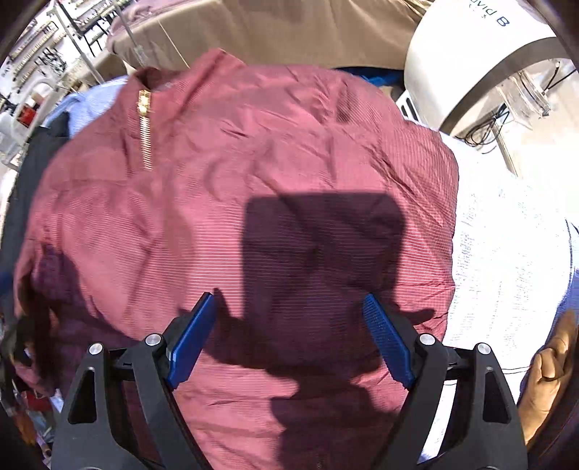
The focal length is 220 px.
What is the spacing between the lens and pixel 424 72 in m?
0.542

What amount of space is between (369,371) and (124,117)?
354mm

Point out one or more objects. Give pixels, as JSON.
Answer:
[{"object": "white machine", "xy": [478, 62]}, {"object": "zipper", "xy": [146, 134]}]

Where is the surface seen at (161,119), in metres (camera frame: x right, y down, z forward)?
(-0.134, -0.121, 0.183)

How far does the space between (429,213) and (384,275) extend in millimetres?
45

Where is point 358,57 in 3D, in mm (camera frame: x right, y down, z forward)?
(299, -768, 701)

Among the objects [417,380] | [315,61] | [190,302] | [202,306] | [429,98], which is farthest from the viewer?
[315,61]

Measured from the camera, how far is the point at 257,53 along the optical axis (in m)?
0.681

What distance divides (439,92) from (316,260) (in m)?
0.809

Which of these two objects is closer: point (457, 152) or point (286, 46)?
point (457, 152)

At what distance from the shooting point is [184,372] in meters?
0.065

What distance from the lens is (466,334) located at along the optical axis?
16.4cm

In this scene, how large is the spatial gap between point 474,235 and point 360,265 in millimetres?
180

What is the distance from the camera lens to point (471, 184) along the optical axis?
19.0 cm

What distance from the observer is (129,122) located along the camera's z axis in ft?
0.620

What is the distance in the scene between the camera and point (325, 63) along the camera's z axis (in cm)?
75.4

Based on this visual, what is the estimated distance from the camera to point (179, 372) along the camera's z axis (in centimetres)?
6.2

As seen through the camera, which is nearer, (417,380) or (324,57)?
(417,380)
